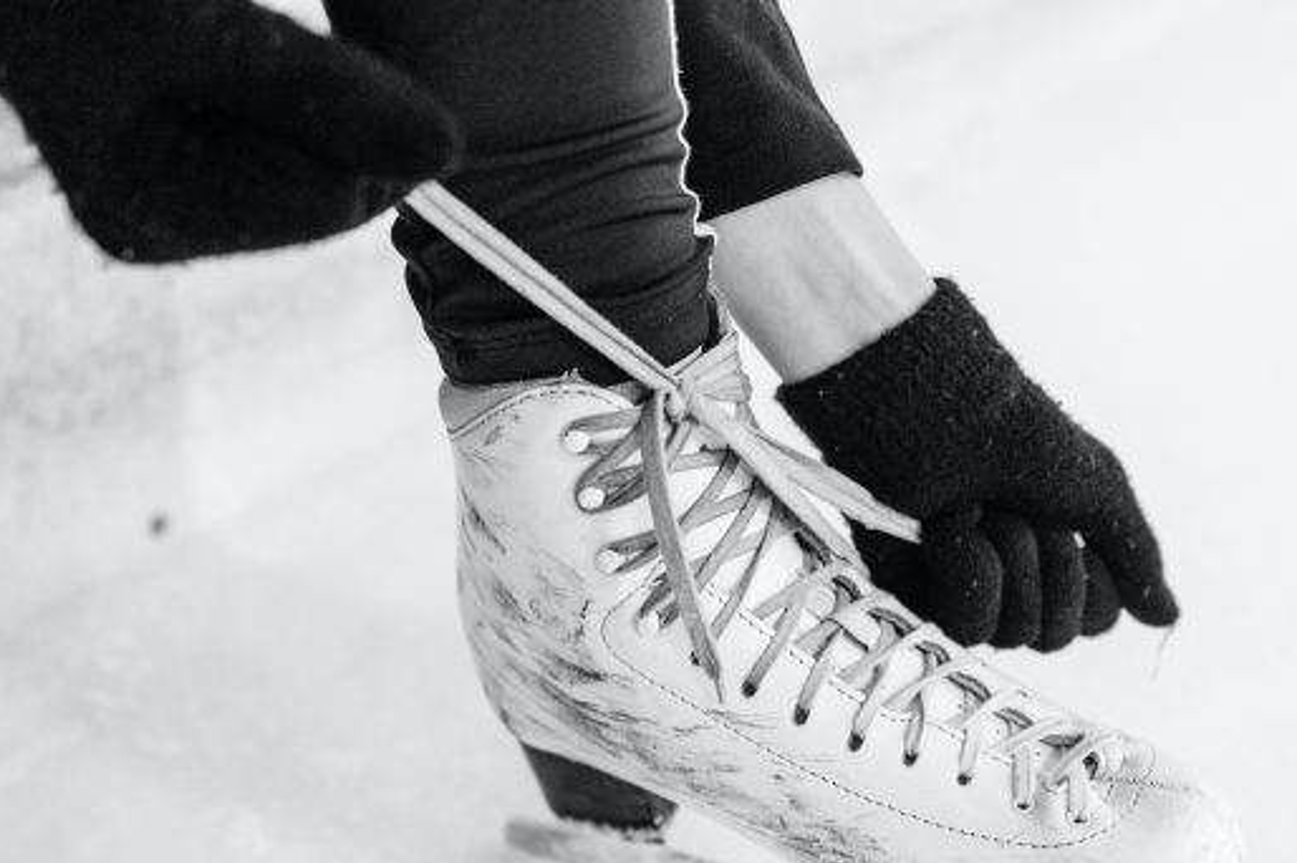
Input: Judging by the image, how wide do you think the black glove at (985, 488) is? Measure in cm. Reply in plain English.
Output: Edge to edge, the black glove at (985, 488) spans 9cm.
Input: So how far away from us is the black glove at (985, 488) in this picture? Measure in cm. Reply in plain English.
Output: The estimated depth of the black glove at (985, 488) from the camera is 79cm.
